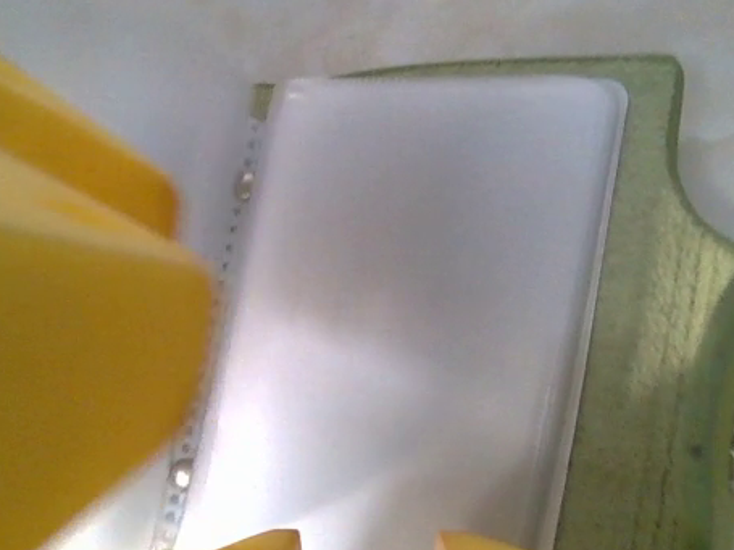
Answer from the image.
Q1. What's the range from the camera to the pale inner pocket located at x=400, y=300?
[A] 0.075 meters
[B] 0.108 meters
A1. [B]

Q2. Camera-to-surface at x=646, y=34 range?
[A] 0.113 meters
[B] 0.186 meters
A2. [A]

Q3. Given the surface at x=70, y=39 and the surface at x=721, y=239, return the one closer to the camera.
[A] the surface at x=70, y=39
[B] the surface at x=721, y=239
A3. [B]

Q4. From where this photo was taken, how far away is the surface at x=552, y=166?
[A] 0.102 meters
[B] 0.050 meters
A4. [A]

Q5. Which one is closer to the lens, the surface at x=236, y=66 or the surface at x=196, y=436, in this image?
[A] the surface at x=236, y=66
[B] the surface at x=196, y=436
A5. [B]

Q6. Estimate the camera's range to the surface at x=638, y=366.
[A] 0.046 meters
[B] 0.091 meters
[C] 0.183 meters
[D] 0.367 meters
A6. [B]

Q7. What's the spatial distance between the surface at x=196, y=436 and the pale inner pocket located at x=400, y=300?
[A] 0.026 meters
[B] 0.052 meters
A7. [B]

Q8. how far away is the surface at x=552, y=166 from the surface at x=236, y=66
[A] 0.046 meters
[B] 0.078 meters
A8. [B]

